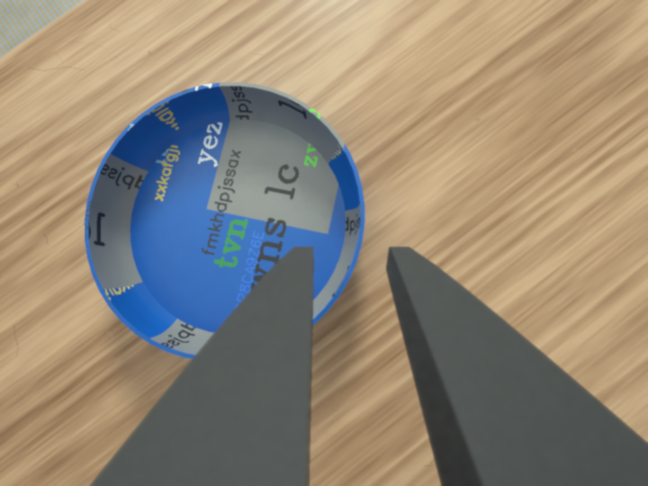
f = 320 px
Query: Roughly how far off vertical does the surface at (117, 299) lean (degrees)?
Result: About 4 degrees.
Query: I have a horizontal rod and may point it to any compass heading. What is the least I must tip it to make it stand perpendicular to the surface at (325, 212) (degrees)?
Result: About 90 degrees.
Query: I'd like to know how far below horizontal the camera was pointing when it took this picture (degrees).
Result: About 82 degrees.
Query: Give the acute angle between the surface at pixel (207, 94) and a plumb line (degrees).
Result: About 4 degrees.
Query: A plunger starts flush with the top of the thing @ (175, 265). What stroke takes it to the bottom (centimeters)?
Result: About 1.9 cm.
